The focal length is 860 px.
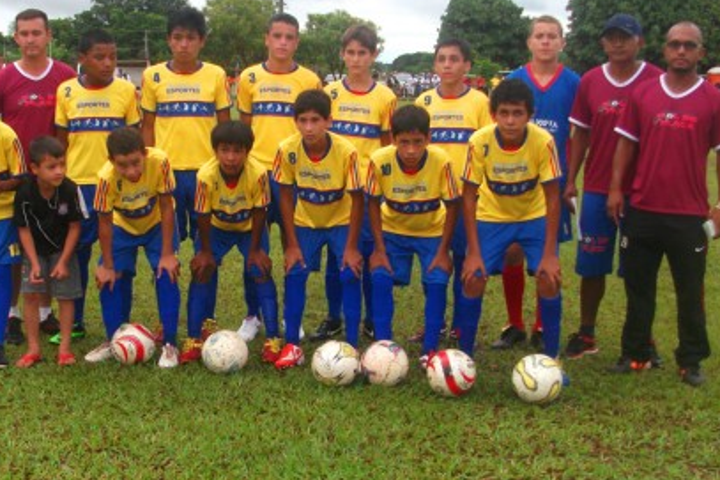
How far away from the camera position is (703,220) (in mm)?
5010

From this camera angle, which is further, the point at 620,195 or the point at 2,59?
the point at 2,59

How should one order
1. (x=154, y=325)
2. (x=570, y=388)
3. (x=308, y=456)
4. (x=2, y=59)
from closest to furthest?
(x=308, y=456) → (x=570, y=388) → (x=154, y=325) → (x=2, y=59)

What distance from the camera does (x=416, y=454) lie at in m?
4.01

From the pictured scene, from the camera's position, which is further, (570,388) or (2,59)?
(2,59)

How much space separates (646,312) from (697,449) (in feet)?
3.92

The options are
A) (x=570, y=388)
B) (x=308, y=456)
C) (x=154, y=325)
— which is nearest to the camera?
(x=308, y=456)

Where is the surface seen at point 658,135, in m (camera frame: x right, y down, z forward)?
(1.69, -0.59, 4.94)

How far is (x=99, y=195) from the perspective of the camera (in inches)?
204

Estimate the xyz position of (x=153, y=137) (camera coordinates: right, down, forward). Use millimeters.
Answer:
(-1425, -705, 5918)

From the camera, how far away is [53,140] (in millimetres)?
5219

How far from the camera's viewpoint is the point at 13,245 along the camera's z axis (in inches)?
213

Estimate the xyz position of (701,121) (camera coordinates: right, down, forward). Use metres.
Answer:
(1.90, -0.66, 4.87)

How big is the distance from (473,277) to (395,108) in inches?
51.9

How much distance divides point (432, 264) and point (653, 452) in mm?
1653

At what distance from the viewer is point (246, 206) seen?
536cm

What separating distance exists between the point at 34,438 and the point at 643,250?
11.6 feet

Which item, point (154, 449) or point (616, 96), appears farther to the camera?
point (616, 96)

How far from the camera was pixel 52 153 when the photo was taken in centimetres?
516

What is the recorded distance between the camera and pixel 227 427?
425cm

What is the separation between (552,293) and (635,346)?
0.63 m

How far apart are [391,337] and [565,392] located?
1.21 meters

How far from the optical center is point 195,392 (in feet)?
15.6
